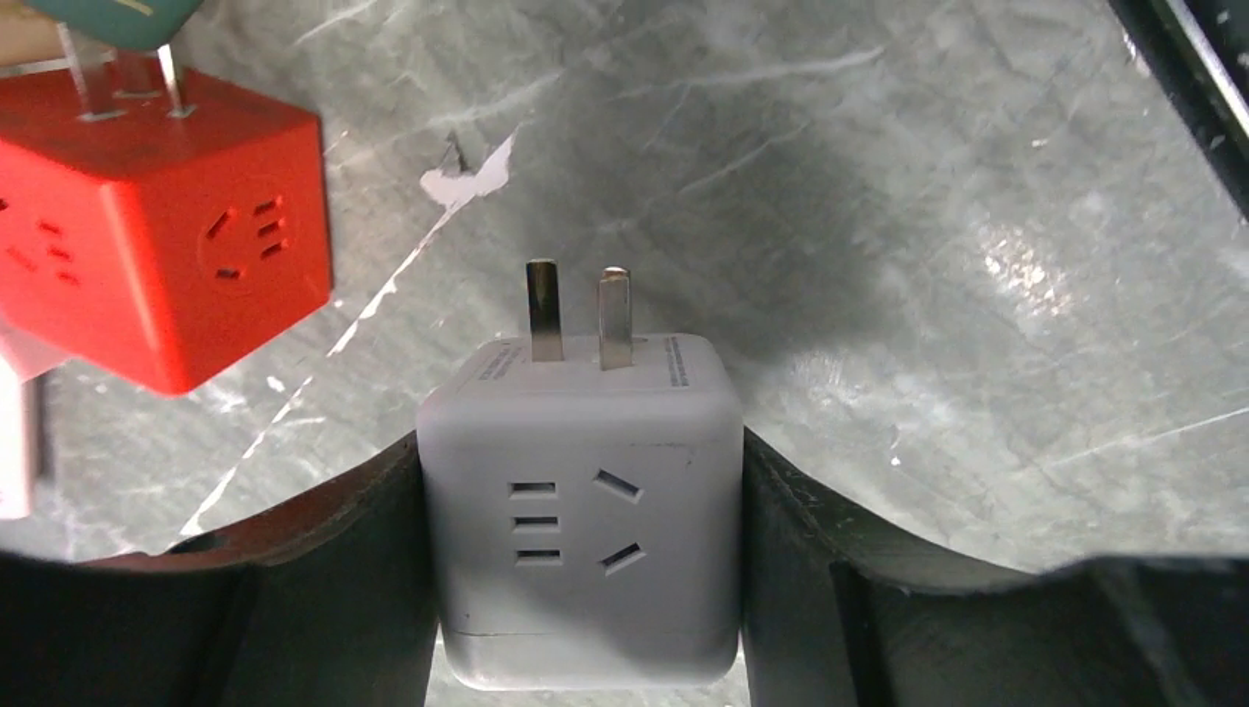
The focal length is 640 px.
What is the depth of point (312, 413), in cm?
24.3
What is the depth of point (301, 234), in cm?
17.6
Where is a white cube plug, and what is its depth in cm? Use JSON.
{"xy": [579, 430], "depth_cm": 10.3}
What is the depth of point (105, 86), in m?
0.144
